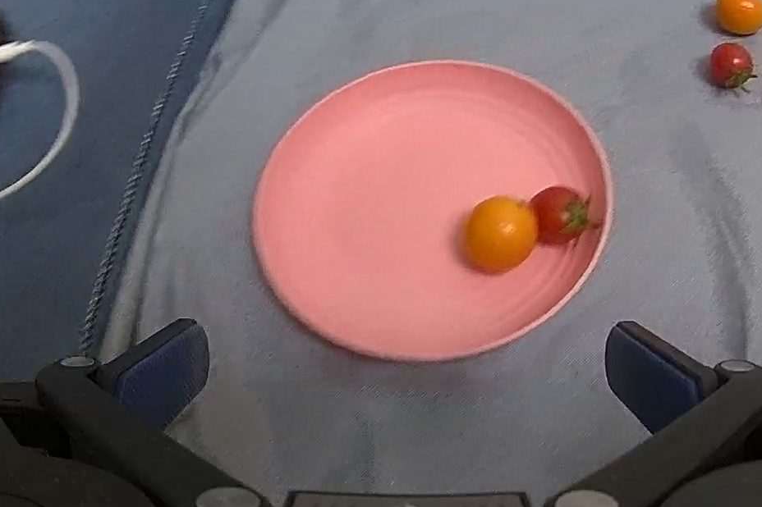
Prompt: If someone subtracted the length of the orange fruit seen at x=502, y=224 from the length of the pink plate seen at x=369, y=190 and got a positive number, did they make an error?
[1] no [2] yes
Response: [1]

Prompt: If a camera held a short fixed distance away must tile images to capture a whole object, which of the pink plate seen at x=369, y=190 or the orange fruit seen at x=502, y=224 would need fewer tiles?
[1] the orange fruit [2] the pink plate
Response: [1]

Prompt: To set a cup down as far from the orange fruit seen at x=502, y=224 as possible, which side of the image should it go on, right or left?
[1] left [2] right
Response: [1]

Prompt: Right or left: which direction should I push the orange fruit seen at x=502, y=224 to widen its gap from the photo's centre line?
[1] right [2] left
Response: [1]

